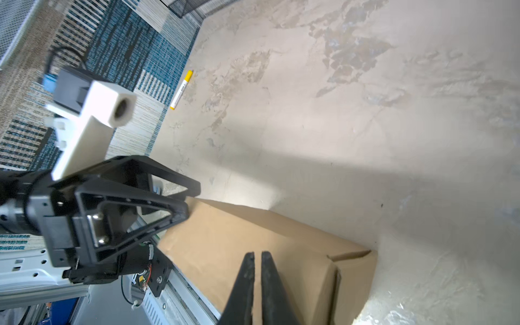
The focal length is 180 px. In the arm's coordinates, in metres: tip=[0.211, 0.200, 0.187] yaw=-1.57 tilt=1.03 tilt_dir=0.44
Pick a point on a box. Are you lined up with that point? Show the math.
Box: at (325, 266)
Going straight down, the gripper lands at: (277, 263)
Gap right in the picture ≈ 0.028 m
Gap up in the picture ≈ -0.001 m
Picture right, in the arm's axes = (cos(yaw), sin(yaw)) = (cos(-1.57), sin(-1.57)) = (0.001, -1.000)
Picture up, in the arm's axes = (-sin(yaw), cos(yaw)) = (1.000, 0.001)
Move = gap right · picture right + gap up · picture up = 0.028 · (0.001, -1.000) + (-0.001) · (1.000, 0.001) = (-0.001, -0.028) m
Target = tip + move = (0.211, 0.200) + (-0.001, -0.028) = (0.210, 0.172) m
Distance to move = √((-0.001)² + (-0.028)²) = 0.028 m
Lined up (within 0.02 m)? 0.028 ≥ 0.02, so no
